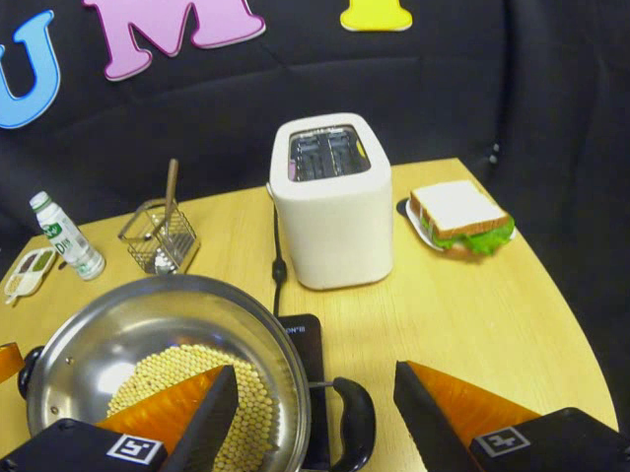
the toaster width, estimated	113mm
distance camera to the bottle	443mm
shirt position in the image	No shirt in view
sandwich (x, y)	(460, 216)
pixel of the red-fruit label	Not in the image
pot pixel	(112, 351)
